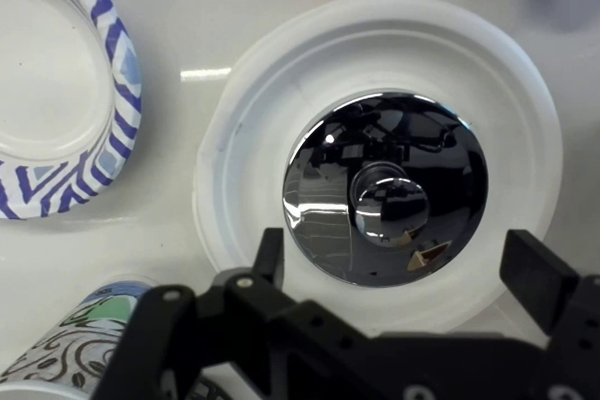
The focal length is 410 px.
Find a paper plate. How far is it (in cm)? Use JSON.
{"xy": [370, 46], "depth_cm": 22.7}
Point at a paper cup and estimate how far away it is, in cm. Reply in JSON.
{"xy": [56, 371], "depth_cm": 18.5}
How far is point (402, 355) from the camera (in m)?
0.08
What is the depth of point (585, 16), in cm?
23.4
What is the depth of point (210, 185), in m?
0.24
